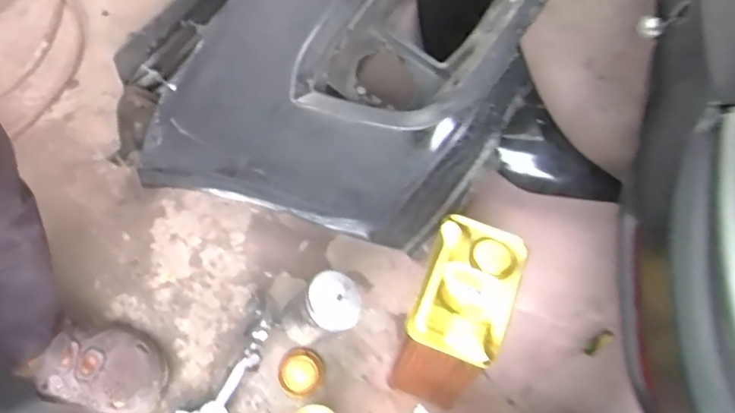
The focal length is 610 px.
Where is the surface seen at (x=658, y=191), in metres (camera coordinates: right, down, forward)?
(0.271, -0.014, 0.567)

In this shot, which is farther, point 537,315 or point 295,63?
point 537,315

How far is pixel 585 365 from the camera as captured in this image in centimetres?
91.2

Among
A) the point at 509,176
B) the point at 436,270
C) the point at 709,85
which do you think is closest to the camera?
the point at 709,85

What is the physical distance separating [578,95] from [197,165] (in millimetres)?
728

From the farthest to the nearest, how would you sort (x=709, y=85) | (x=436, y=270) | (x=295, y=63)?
(x=295, y=63) > (x=436, y=270) > (x=709, y=85)

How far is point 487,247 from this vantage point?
2.392ft

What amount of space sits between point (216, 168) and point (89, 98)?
408 millimetres

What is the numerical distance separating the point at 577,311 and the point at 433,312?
36.1 centimetres

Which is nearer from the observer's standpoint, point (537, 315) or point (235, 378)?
point (235, 378)

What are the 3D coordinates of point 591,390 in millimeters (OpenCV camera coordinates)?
(327, 269, 892)

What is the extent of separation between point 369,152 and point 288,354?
12.58 inches

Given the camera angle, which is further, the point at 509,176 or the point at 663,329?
the point at 509,176

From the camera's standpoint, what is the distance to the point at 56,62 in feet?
3.82

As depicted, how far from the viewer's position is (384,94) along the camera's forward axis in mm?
908

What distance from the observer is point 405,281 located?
95.5 cm

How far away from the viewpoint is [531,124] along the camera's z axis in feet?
3.25

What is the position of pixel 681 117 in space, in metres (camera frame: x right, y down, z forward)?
(0.291, -0.083, 0.566)

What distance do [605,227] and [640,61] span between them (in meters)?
0.39

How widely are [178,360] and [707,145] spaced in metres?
0.72

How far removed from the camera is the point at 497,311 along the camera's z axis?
691mm

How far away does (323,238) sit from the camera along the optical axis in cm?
98.8

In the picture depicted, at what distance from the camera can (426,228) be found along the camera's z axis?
92.5cm
